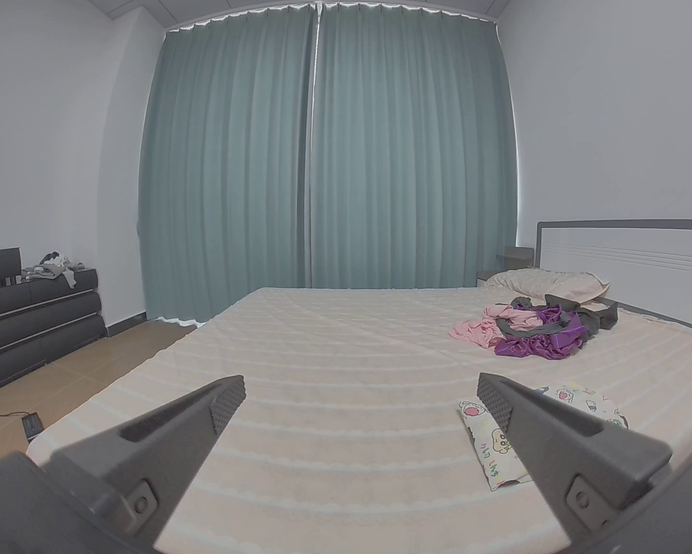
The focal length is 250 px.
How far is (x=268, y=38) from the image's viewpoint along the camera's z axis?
153.3cm

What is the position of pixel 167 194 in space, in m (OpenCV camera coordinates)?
(-1.548, -0.674, 1.811)

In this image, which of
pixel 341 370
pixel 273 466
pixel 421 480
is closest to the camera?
pixel 421 480

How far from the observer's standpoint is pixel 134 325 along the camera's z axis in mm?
1894

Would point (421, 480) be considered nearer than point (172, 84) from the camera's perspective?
Yes

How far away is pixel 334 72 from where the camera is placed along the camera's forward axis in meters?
1.599

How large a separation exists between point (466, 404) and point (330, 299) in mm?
995

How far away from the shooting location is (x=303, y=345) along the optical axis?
783mm

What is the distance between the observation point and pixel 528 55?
1.204m

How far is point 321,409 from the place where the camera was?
1.579 ft

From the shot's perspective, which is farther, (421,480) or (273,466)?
(273,466)

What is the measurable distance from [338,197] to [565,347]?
162.4 centimetres

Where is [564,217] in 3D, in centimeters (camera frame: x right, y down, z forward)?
(143.6, -36.9, 125.9)

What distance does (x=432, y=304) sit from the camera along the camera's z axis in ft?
3.965

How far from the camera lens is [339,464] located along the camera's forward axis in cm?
34.3

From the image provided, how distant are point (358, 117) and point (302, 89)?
51.5 centimetres

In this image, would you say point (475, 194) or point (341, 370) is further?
point (475, 194)

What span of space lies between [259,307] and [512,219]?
2.027m

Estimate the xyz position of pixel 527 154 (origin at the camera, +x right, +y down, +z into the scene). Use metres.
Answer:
(1.443, -0.962, 1.543)

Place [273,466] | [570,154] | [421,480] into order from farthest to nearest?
[570,154] > [273,466] > [421,480]

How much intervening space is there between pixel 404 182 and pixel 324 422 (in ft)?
5.613

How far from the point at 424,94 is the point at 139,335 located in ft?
9.995

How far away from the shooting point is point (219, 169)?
1.772 metres
